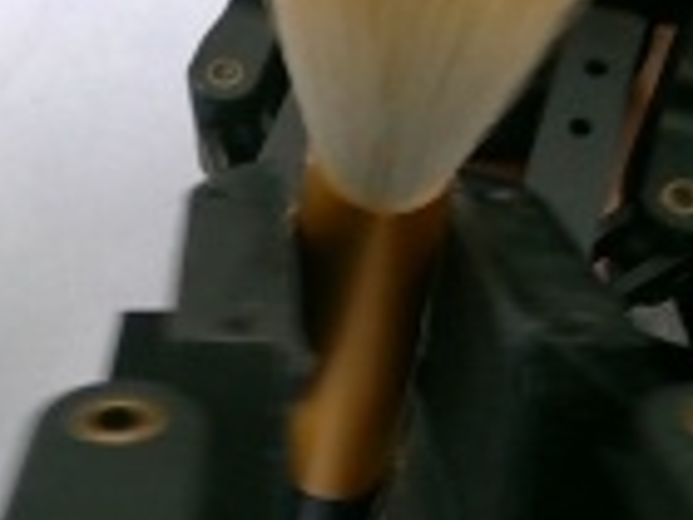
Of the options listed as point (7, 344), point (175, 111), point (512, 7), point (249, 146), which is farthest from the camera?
point (175, 111)

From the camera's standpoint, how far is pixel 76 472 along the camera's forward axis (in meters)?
0.067

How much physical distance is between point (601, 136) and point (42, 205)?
7.39 inches

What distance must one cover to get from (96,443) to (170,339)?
0.013 m

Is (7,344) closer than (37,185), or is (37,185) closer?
(7,344)

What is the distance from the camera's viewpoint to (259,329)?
8.3cm

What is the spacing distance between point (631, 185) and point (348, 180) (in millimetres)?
63

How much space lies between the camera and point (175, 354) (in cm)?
8.1

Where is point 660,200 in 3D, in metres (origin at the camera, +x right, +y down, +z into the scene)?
(0.039, -0.008, 0.139)

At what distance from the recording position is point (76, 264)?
28.2cm

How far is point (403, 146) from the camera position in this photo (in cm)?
8.8

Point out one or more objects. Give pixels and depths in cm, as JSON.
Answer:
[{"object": "gold ferrule", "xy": [353, 344], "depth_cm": 10.1}]

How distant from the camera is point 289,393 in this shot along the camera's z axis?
8.2 cm

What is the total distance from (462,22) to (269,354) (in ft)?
0.094

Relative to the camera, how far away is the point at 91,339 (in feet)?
0.881

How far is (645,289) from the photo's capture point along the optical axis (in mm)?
141

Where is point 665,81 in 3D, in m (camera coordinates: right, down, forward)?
(0.043, -0.024, 0.150)

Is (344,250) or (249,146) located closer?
(344,250)
